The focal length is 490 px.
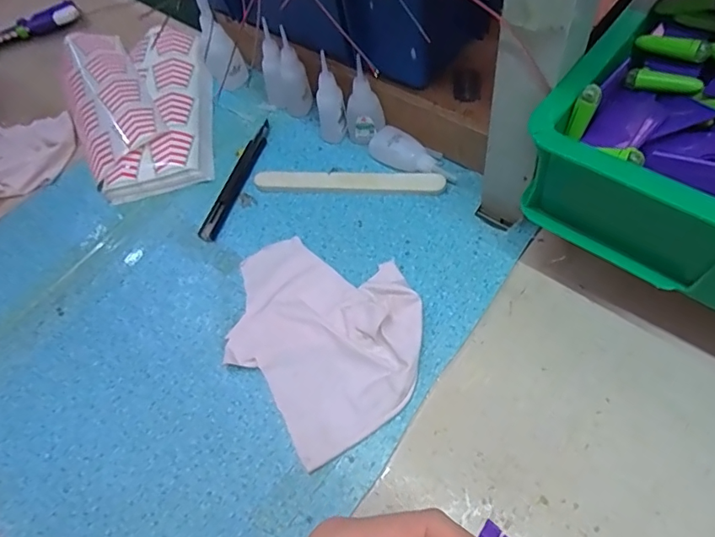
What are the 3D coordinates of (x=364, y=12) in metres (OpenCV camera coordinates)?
(0.006, -0.197, 0.375)

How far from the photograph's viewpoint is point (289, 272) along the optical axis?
410 millimetres

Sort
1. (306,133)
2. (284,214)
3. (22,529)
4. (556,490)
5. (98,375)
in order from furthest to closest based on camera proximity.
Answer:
(306,133) → (284,214) → (98,375) → (22,529) → (556,490)

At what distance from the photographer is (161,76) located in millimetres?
524

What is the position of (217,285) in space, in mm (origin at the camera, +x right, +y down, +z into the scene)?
(-117, 14, 418)

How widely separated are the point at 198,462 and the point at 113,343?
127mm

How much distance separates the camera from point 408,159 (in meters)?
0.44

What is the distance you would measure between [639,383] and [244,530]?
27.9cm

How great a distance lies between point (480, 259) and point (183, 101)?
1.126ft

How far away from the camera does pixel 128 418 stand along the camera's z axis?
1.206 ft

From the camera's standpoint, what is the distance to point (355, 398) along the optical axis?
0.35 m

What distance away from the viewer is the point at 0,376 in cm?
40.0

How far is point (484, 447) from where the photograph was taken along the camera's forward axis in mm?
320

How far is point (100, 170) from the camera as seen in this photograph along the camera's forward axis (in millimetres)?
485

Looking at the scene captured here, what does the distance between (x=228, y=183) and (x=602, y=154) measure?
329mm

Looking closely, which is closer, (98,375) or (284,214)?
(98,375)

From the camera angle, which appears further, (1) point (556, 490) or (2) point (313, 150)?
(2) point (313, 150)

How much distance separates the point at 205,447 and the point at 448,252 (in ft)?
0.77

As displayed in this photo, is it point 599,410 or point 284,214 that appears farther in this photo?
point 284,214

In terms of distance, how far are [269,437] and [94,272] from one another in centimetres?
22.4

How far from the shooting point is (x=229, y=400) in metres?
0.36

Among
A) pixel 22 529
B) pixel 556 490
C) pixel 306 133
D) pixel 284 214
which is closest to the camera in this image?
pixel 556 490

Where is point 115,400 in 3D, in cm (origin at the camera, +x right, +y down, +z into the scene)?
(-17.9, 9.8, 37.6)
